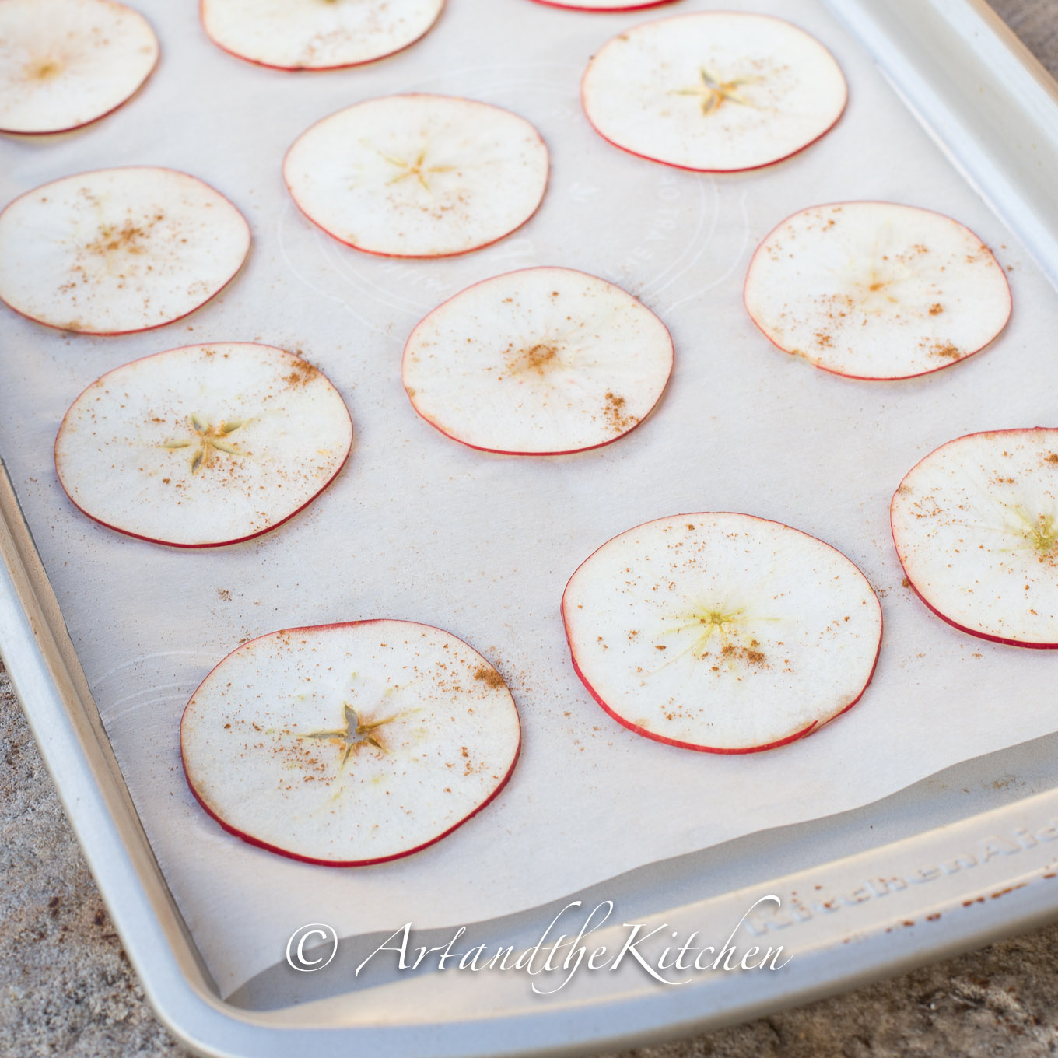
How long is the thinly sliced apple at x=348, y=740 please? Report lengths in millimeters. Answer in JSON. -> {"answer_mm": 70}
